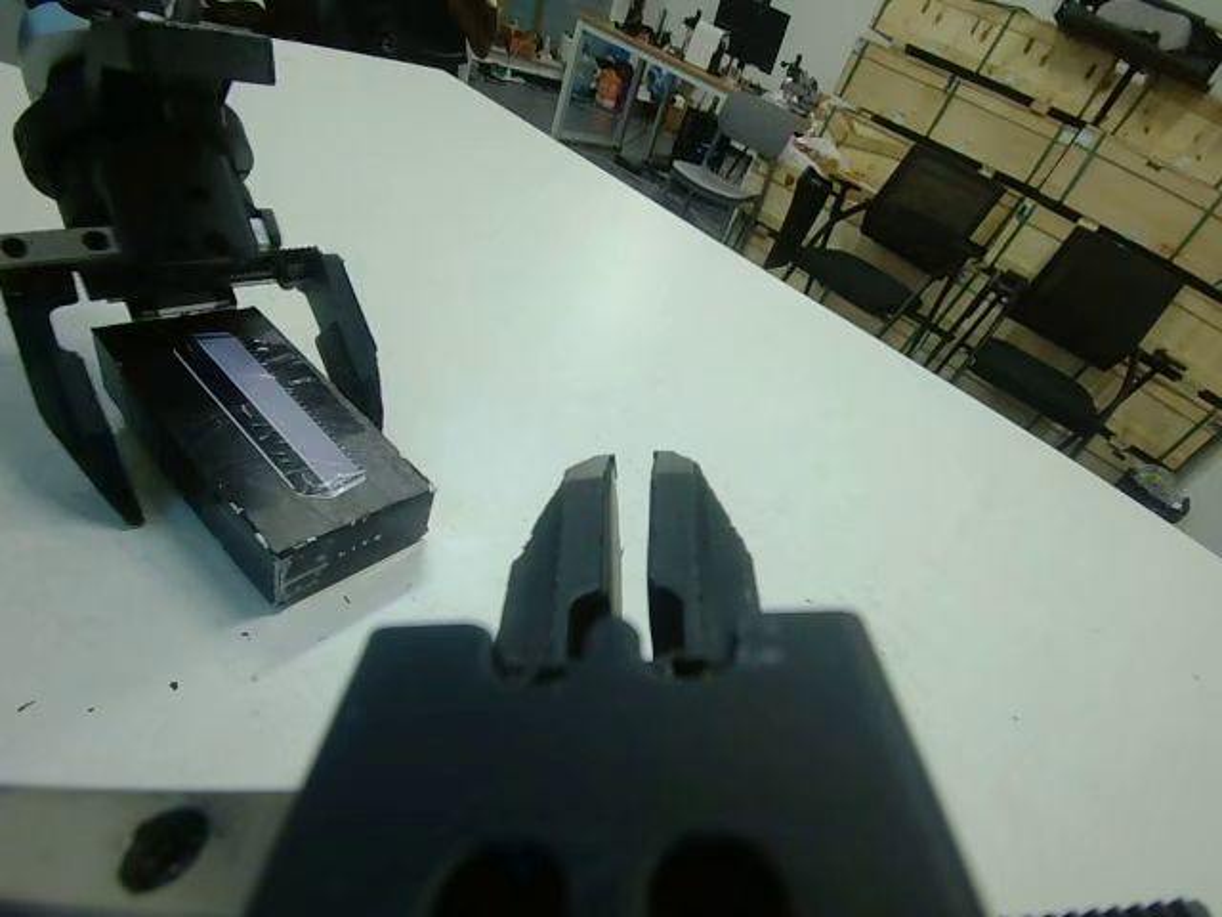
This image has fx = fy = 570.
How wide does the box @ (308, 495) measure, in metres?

0.060

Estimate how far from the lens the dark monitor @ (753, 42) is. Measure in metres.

3.165

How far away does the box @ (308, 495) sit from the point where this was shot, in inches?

7.0

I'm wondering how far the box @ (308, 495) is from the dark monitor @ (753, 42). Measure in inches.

156.9

